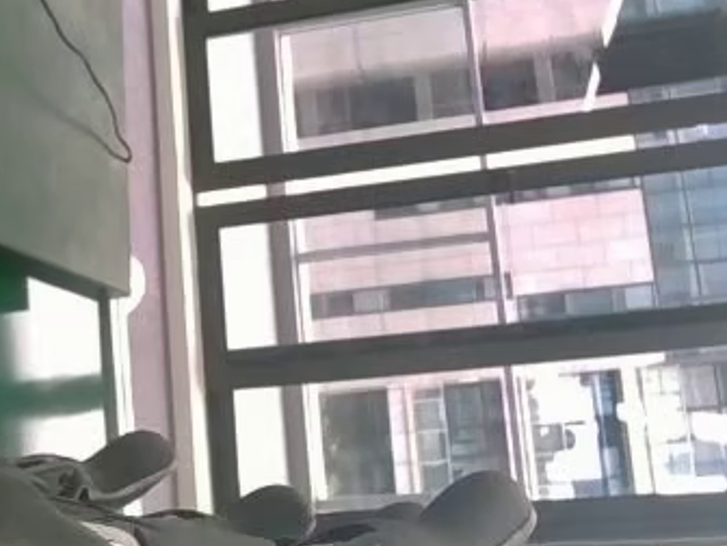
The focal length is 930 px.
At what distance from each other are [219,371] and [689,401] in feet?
4.16

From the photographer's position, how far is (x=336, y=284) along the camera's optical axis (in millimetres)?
2659

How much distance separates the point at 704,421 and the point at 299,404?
1.05 metres

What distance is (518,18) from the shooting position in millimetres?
2659

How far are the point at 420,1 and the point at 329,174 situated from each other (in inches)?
22.38

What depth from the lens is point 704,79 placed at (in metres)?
2.51

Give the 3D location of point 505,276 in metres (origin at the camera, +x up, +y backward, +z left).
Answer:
(-0.009, -2.554, -0.374)

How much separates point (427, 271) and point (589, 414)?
1.859 ft

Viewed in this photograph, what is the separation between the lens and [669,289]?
8.048ft

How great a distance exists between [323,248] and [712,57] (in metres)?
1.15

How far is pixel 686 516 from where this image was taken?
2.34m

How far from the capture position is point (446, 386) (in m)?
2.55

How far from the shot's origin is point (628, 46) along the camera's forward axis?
2.57 metres

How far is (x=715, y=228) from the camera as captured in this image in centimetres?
244.8

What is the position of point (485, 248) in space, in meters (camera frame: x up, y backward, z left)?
(0.068, -2.580, -0.325)

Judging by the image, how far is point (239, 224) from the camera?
2.75m

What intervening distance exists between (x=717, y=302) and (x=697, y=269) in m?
0.09

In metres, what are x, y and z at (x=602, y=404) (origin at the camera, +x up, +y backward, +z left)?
(-0.335, -2.449, -0.605)
